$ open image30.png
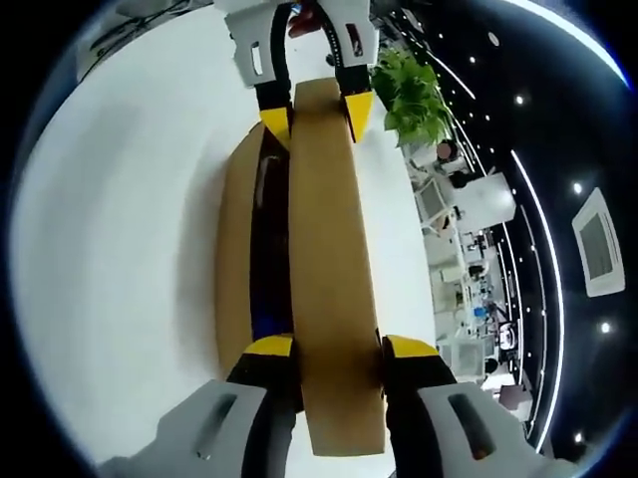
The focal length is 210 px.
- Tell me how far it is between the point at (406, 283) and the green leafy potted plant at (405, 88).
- Around 58.6 cm.
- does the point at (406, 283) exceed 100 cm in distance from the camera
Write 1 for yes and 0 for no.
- 0
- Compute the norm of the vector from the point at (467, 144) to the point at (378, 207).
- Around 608.1 cm.
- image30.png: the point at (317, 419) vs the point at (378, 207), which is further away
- The point at (378, 207).
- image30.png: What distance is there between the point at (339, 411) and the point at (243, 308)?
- Around 10.5 cm.
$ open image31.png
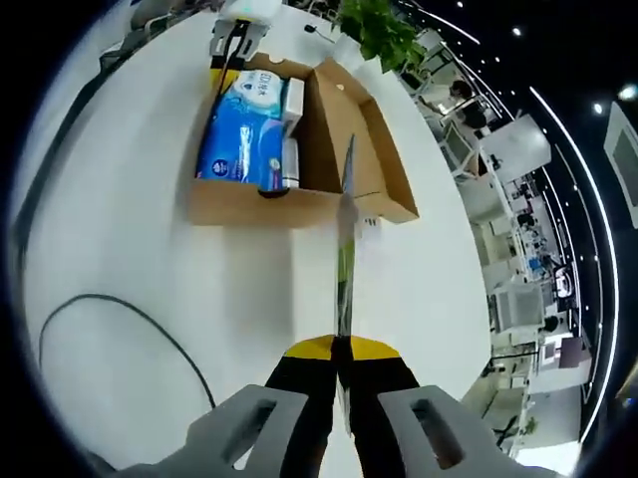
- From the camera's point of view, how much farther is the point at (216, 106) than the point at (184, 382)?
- Around 6.0 cm.
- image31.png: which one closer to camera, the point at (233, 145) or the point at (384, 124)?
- The point at (233, 145).
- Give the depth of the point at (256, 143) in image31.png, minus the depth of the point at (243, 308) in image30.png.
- 6.5 cm.
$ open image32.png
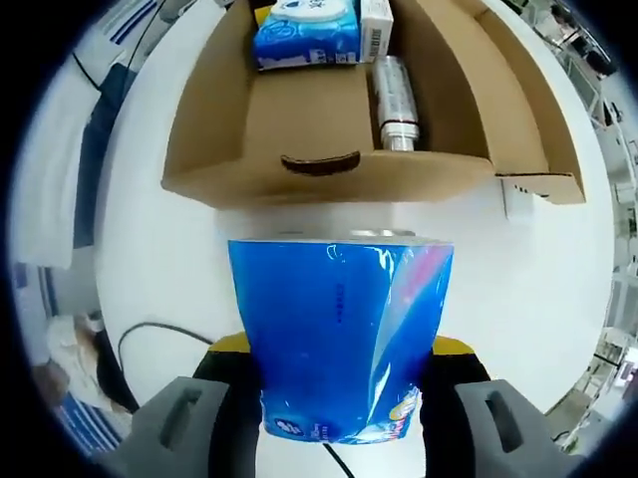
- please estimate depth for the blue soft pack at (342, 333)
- Around 6.6 cm.
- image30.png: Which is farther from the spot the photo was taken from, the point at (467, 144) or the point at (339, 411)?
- The point at (467, 144).
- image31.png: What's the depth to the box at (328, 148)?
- Around 23.5 cm.
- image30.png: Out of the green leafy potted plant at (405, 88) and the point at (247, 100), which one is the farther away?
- The green leafy potted plant at (405, 88).
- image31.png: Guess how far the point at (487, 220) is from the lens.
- Around 257.9 cm.
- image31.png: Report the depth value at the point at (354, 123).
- Around 32.8 cm.
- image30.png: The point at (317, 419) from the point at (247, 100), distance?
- Around 41.2 cm.
